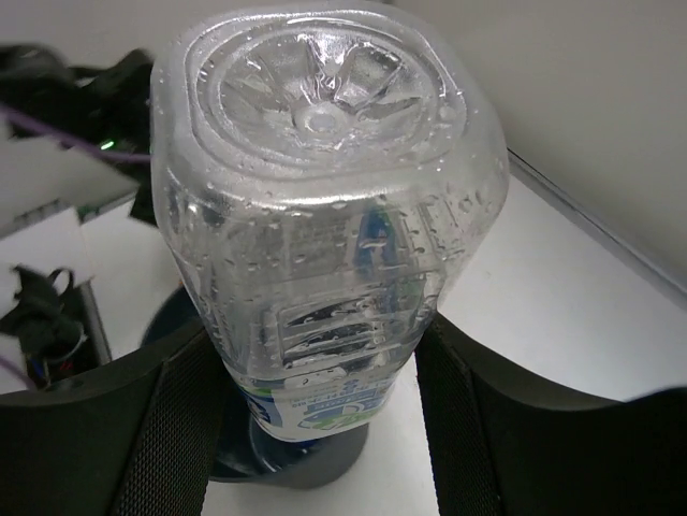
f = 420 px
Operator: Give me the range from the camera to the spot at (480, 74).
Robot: 29.0 in.
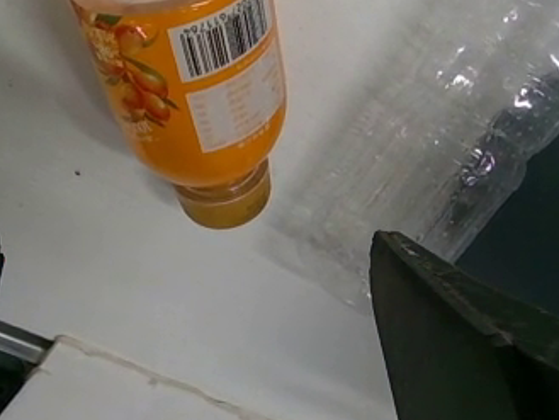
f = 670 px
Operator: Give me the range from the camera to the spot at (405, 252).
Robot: 5.1 in.
